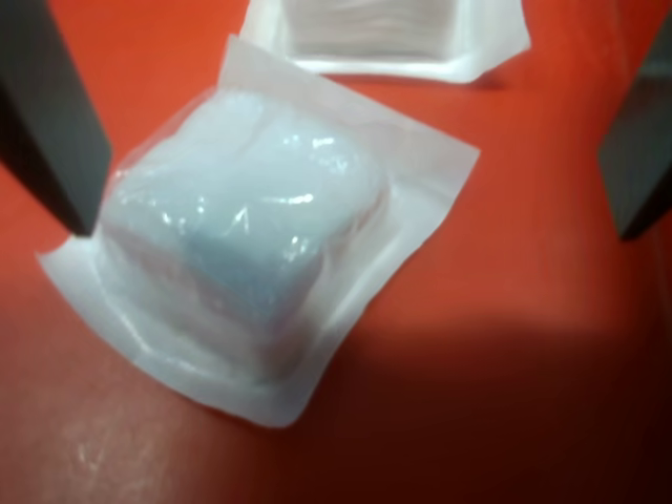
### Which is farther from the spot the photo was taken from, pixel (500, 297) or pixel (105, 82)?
pixel (105, 82)

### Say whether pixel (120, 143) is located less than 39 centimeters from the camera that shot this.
Yes.

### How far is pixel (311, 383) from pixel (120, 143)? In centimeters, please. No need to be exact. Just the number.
9

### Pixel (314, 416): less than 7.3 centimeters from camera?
No.

